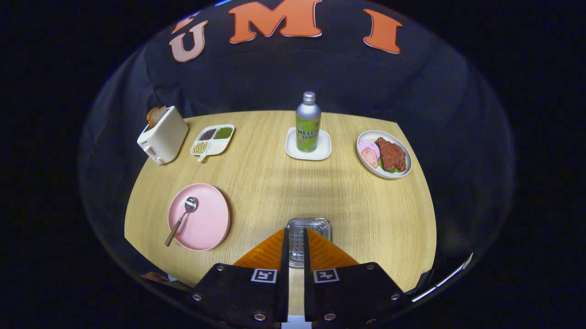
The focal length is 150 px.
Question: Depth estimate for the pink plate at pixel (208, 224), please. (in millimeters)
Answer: 313 mm

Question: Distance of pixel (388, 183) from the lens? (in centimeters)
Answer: 36.3 cm

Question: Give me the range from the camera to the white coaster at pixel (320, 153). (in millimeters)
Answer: 431 mm

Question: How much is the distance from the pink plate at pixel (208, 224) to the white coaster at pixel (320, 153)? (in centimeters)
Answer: 38.0 cm

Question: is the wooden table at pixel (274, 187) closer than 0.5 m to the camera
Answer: yes

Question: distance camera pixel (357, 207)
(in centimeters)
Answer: 33.4 cm

